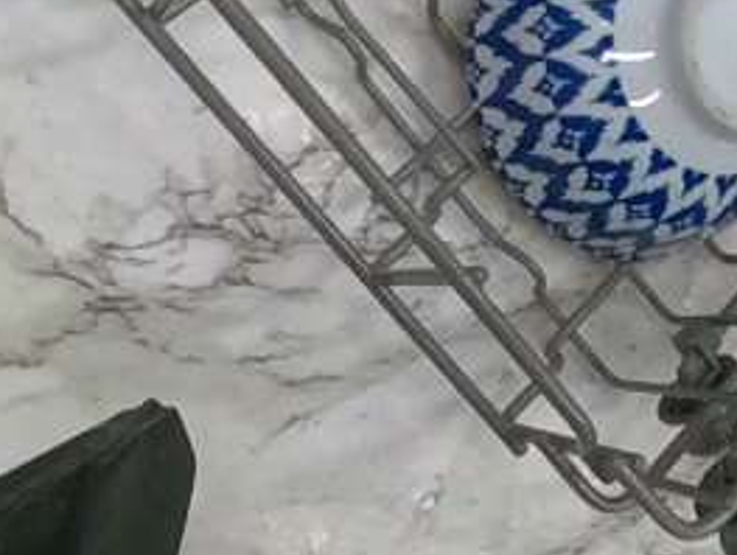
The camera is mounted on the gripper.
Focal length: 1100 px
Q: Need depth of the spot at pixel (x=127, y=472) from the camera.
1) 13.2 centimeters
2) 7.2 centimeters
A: 1
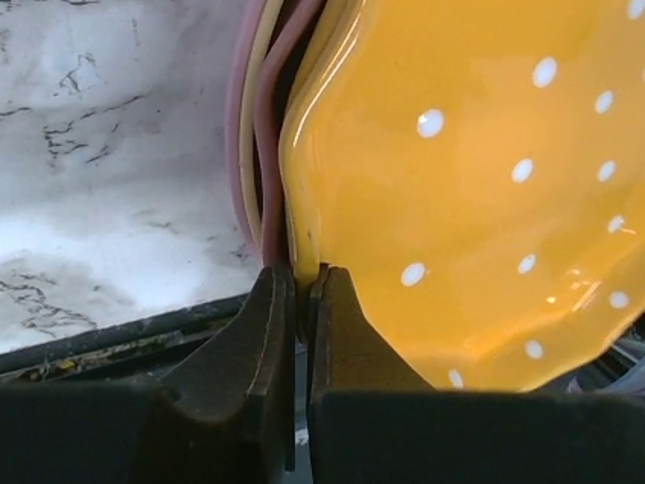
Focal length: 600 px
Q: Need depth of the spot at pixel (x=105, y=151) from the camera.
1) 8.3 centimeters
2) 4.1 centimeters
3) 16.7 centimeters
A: 3
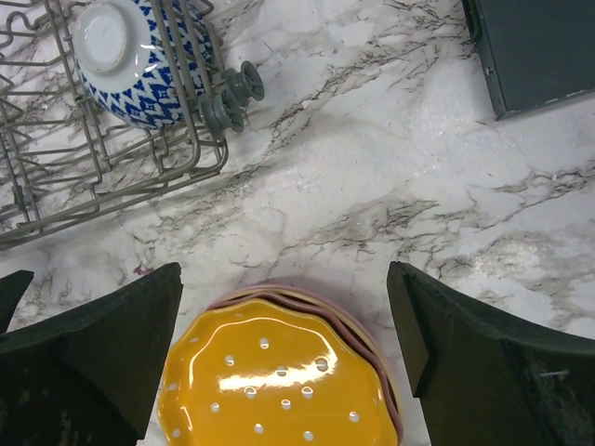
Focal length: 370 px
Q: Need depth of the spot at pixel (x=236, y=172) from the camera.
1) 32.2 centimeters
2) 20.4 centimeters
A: 1
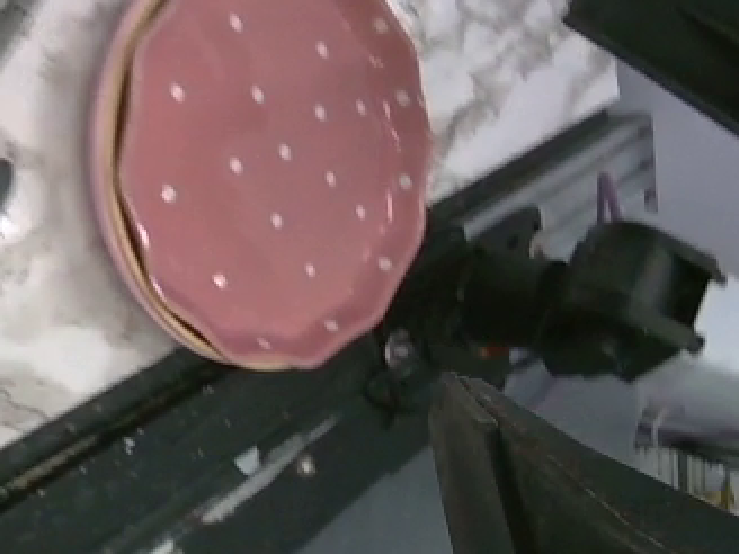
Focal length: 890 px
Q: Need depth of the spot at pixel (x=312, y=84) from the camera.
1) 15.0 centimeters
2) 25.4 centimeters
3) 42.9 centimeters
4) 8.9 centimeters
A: 3
